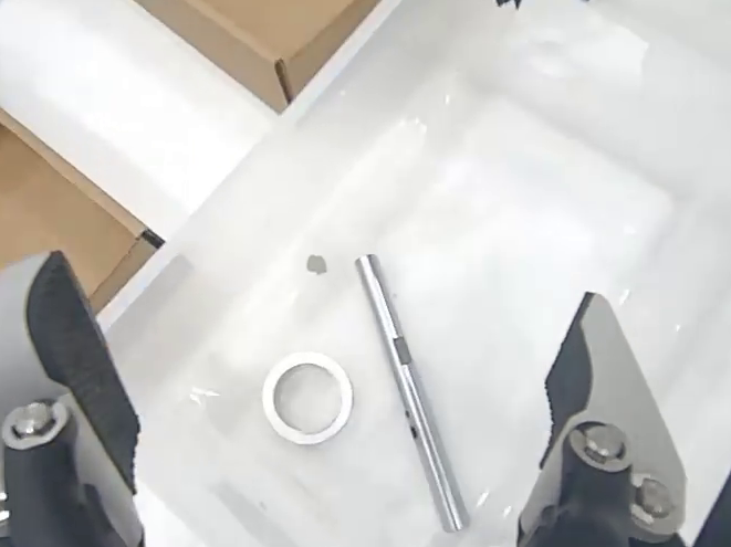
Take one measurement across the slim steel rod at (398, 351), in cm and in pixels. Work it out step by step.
Real size ~ 15.7 cm
Edge pixels: (367, 255), (458, 531)
Apparent size = sqrt((458 - 367)**2 + (531 - 255)**2) = 291 px
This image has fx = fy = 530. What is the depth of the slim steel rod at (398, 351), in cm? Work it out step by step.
Depth = focal length * real size / apparent size = 530 * 15.7 / 291 = 28.6 cm
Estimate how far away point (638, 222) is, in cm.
30.5
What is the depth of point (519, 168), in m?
0.325
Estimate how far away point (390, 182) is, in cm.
33.5
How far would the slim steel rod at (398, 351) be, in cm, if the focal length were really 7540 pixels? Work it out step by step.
Depth = focal length * real size / apparent size = 7540 * 15.7 / 291 = 406.8 cm
